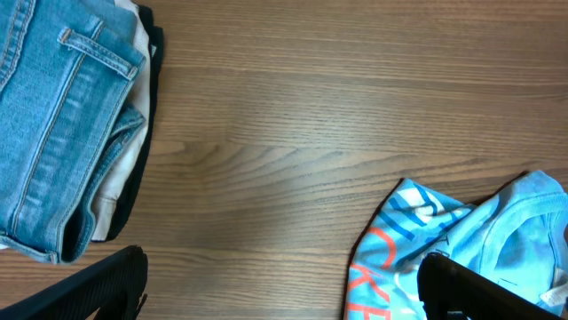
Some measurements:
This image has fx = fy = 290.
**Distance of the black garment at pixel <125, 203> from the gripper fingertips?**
Distance is 28 cm.

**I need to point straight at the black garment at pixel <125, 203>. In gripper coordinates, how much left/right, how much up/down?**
It's 17 cm left and 11 cm down.

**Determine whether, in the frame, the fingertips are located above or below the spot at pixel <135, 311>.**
In the frame, the fingertips are above the spot at pixel <135, 311>.

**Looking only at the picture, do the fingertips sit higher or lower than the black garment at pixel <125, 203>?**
The fingertips are lower in the picture.

